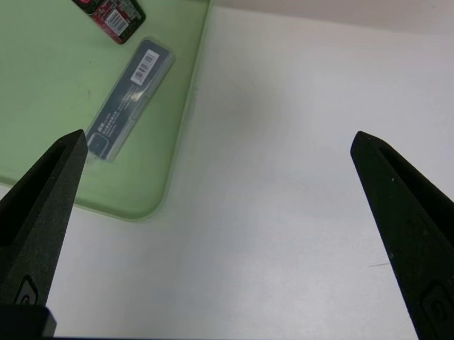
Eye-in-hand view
### What's the actual width across the case seen at 130,100? Answer in mm. Answer in JSON.
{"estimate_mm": 36}

### What length does the case seen at 130,100 have? Answer in mm. Answer in JSON.
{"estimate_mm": 123}

